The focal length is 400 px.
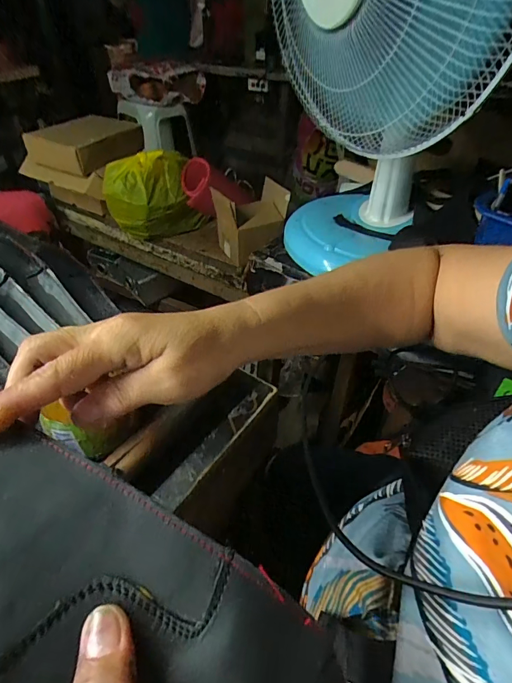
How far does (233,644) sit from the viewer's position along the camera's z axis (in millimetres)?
152

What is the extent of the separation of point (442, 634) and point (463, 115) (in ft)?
1.604

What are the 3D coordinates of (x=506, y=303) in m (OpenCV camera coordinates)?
(0.162, -0.024, 0.261)

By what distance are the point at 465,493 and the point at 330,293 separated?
0.152 metres

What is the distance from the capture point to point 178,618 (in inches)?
6.17

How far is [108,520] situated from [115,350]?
0.081 meters

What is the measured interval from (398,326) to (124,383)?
0.216m

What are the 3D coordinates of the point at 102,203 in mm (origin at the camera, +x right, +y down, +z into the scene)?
(-460, -411, 1202)

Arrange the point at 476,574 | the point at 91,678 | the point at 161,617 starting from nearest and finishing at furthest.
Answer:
the point at 91,678 → the point at 161,617 → the point at 476,574

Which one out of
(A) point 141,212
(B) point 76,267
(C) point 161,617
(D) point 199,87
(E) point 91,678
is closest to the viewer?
(E) point 91,678

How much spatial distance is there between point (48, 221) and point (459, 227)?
3.734 feet

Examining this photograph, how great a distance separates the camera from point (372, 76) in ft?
1.498

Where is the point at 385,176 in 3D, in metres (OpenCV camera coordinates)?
(0.206, -0.261, 0.640)

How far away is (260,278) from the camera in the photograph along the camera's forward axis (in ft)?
2.383

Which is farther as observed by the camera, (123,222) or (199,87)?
(199,87)

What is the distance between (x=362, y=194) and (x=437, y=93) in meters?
0.369

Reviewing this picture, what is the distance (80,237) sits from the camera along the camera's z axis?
138.0cm

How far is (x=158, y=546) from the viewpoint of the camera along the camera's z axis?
169 mm

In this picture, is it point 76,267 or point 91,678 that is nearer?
point 91,678

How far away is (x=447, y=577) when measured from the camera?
0.742 ft

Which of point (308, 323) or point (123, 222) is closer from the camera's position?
point (308, 323)

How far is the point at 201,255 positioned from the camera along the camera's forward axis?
107.1cm

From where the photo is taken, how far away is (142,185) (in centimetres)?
103.6
